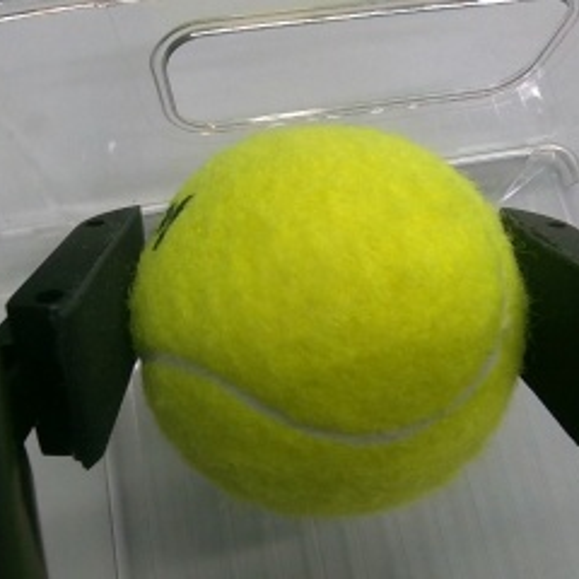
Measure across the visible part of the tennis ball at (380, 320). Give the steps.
Actual size ~ 6.7 cm
Edge pixels: (133, 320), (522, 320)
Size in pixels = 522 - 133 = 389 px
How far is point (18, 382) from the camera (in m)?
0.077
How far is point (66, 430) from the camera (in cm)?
7.9
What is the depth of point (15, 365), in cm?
7.7
